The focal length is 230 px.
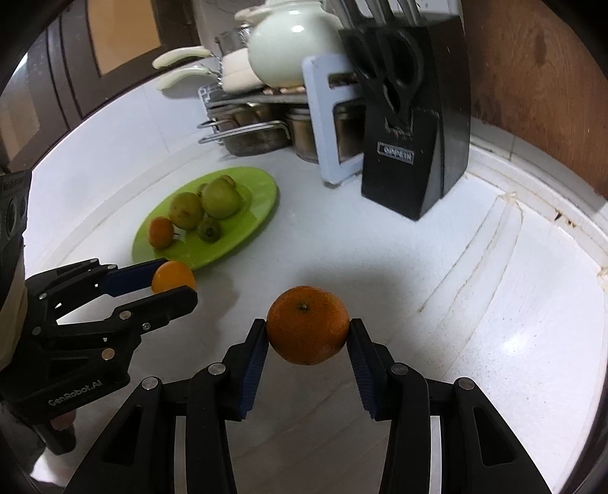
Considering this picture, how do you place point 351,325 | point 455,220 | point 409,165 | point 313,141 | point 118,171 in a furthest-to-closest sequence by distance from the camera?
1. point 118,171
2. point 313,141
3. point 455,220
4. point 409,165
5. point 351,325

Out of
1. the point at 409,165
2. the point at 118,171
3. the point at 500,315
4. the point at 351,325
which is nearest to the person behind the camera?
the point at 351,325

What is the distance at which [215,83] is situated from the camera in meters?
0.395

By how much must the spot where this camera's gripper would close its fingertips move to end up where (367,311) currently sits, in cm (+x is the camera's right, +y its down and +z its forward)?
(4.6, 0.3, 4.8)

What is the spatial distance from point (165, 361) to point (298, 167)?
1.059 feet

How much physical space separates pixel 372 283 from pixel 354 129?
0.222 meters

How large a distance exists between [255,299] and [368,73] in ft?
0.744

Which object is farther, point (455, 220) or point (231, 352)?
point (455, 220)

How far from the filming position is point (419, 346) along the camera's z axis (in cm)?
15.0

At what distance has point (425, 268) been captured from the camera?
19.3cm

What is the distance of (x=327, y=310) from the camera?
10.5cm

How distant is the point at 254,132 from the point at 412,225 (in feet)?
1.060

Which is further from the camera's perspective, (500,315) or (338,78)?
(338,78)

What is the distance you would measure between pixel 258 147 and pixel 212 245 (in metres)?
0.255

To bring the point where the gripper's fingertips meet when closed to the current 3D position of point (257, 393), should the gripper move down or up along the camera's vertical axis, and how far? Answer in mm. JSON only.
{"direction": "down", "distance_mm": 59}

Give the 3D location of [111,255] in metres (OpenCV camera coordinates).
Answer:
(-0.340, -0.009, 0.301)

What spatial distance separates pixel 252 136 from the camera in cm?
38.3

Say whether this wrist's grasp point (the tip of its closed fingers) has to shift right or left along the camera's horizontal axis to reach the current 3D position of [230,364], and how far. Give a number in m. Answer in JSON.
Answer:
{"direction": "left", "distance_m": 0.030}

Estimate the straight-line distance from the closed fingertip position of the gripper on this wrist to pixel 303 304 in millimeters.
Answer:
29

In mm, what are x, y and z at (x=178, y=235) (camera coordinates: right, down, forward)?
(-173, -34, 278)

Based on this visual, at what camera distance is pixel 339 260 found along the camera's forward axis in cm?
21.5

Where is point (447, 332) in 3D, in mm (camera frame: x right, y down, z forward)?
(108, 55, 151)

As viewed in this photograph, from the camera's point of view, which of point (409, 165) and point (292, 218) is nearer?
point (409, 165)

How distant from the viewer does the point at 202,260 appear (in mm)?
220

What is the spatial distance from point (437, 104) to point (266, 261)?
0.708ft

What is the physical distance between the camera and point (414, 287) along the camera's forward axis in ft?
0.601

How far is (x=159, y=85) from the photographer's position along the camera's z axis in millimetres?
319
